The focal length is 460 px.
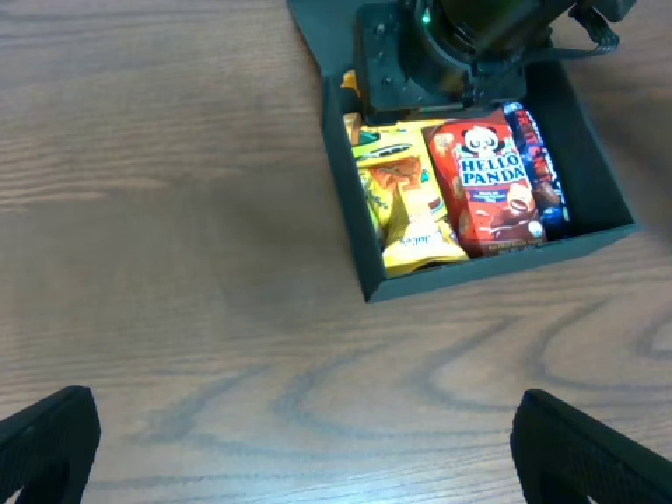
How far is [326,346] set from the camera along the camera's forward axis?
0.385 meters

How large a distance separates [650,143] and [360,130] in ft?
0.949

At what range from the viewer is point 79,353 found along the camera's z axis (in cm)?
37.0

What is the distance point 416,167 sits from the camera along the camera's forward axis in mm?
395

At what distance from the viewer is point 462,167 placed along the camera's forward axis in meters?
0.385

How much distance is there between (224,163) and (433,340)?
0.251 m

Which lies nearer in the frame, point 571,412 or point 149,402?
point 571,412

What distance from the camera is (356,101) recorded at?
39.5 cm

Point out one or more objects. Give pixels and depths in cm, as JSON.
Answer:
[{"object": "Hello Panda box", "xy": [487, 182], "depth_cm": 38.2}, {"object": "container", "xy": [487, 266], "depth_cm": 33.7}]

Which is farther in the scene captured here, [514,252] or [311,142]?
[311,142]

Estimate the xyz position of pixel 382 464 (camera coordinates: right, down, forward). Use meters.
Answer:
(0.036, 0.167, 0.360)

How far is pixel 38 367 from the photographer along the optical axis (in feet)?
1.196

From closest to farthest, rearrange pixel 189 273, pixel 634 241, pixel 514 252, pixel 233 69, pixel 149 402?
pixel 514 252, pixel 149 402, pixel 189 273, pixel 634 241, pixel 233 69

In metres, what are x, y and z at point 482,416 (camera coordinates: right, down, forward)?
(0.118, 0.133, 0.376)

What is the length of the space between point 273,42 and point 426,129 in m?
0.195

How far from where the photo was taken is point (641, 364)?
39.7 centimetres

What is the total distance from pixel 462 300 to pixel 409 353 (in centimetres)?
6.7

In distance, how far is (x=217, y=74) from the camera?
0.461 meters
